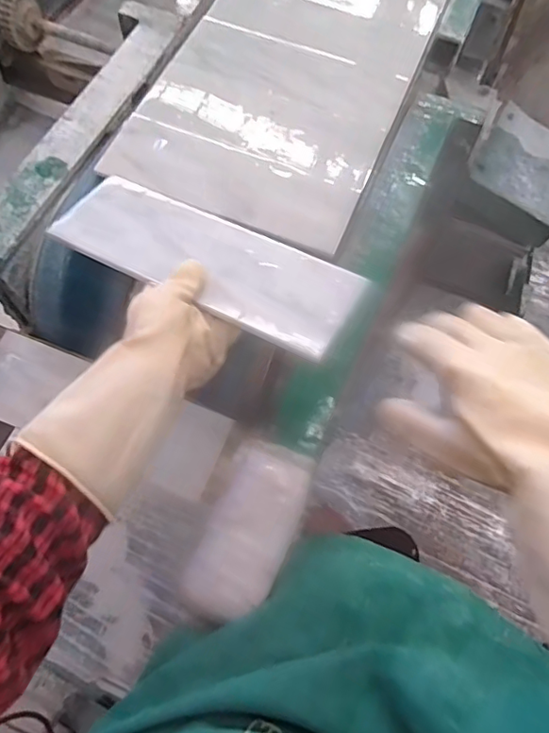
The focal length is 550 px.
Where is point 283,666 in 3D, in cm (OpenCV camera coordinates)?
(0.7, 24.8, 45.2)

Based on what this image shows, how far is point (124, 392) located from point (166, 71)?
1.691ft

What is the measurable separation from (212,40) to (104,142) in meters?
0.200

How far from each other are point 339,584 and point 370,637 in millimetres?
54

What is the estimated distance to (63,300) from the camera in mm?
638

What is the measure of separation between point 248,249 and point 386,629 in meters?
0.385

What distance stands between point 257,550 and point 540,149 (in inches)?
44.66

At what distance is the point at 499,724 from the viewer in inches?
18.66

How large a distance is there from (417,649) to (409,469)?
75.6 cm

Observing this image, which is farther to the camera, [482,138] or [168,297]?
[482,138]

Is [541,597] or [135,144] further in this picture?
[135,144]

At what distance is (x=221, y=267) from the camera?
51.2cm

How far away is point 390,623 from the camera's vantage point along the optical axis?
52.8 cm

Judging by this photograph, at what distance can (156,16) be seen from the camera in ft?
2.617

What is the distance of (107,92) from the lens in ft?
2.474

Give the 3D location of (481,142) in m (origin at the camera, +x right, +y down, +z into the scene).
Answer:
(0.445, -0.482, 1.176)

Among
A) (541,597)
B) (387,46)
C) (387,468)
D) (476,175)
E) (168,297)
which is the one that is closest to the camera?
(541,597)

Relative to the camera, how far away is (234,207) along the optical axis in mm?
652

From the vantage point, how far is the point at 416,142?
71.1cm

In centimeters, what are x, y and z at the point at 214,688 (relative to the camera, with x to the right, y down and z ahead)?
(-4.7, 25.4, 43.2)

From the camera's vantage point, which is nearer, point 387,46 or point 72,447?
point 72,447

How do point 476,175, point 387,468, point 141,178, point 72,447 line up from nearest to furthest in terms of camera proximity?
point 72,447, point 141,178, point 476,175, point 387,468

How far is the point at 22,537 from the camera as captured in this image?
319 mm
